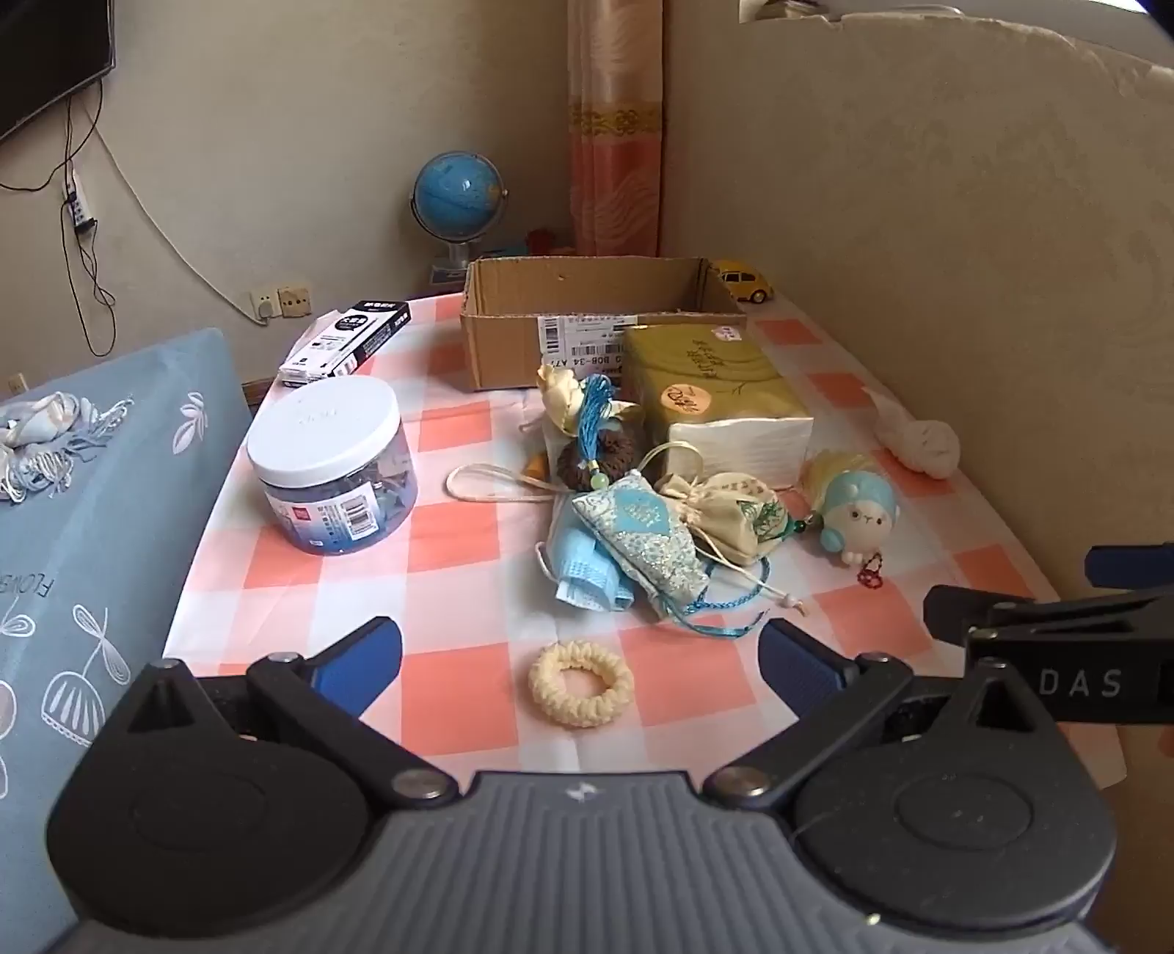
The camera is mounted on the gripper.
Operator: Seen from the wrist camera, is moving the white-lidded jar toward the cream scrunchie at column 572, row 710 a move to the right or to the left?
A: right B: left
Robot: A: right
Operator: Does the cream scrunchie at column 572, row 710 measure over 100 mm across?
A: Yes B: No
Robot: B: No
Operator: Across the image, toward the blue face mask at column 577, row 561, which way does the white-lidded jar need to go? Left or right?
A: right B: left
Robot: A: right
